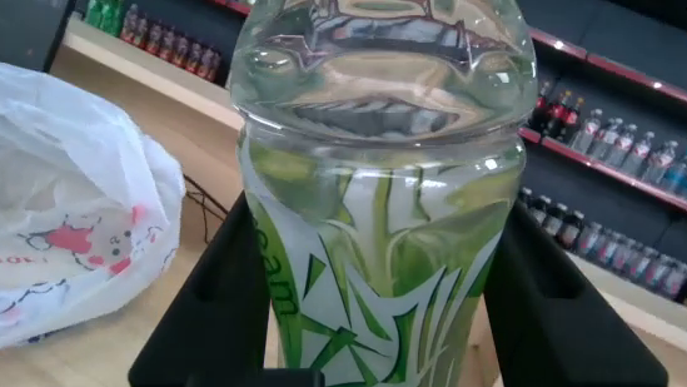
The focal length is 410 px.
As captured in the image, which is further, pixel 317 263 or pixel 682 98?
pixel 682 98

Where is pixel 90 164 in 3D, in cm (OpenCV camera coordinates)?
(-27.5, -3.1, 43.9)

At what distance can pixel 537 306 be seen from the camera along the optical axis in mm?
77

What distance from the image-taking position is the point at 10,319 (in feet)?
0.933

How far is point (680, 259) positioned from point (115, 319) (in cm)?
219.9

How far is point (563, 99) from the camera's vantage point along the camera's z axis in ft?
5.489

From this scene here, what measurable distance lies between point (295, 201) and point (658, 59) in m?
2.319

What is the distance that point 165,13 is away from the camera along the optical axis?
1.997 meters

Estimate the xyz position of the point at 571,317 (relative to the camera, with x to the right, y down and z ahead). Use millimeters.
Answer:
(42, 23, 74)

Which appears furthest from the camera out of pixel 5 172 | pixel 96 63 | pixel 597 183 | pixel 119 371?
pixel 597 183

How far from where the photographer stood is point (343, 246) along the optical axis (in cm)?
7.9

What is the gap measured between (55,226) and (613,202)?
2010 mm

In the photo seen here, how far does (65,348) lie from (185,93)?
1.067ft

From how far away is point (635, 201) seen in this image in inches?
69.16

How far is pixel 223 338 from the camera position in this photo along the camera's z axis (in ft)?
0.230

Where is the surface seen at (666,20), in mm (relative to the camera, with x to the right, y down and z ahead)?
(1404, -753, 1756)

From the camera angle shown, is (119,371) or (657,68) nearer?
(119,371)

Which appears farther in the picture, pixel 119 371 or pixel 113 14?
pixel 113 14

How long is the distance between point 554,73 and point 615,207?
2.120 ft

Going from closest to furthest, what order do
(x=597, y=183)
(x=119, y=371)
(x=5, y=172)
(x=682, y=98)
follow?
(x=119, y=371) < (x=5, y=172) < (x=682, y=98) < (x=597, y=183)

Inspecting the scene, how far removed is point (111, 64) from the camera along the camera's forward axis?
1.781 ft

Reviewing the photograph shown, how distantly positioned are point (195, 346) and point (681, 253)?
90.07 inches

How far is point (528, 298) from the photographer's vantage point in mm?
79
